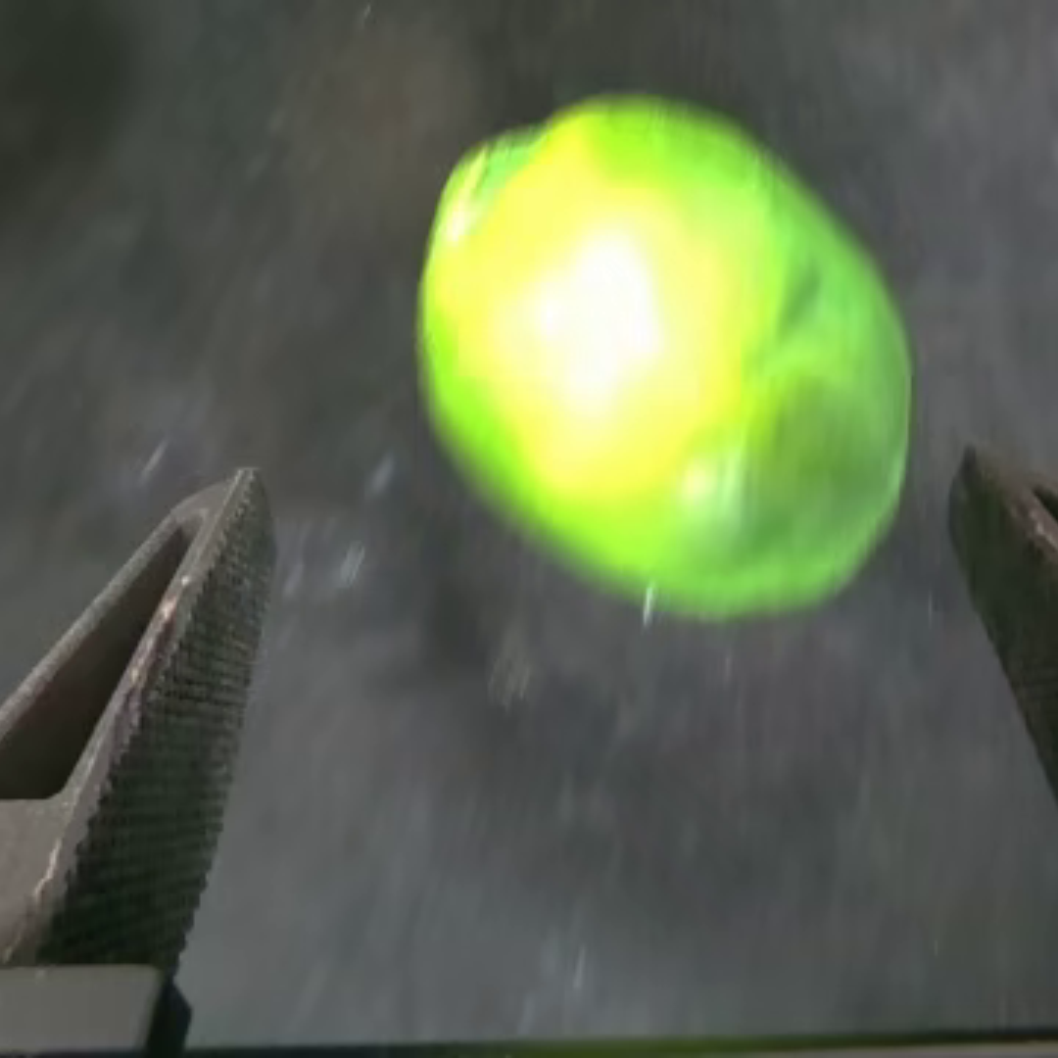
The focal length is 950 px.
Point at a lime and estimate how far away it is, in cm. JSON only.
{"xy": [662, 351], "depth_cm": 11.8}
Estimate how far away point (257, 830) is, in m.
0.177
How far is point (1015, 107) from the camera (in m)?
0.186
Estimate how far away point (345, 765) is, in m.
0.179
